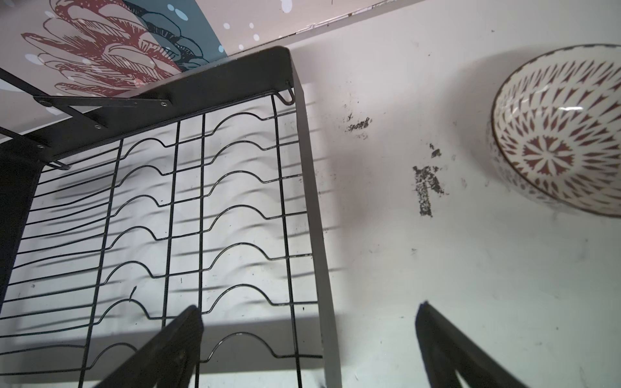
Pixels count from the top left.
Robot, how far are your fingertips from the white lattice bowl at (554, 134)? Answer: 240mm.
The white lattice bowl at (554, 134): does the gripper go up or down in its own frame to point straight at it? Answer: Up.
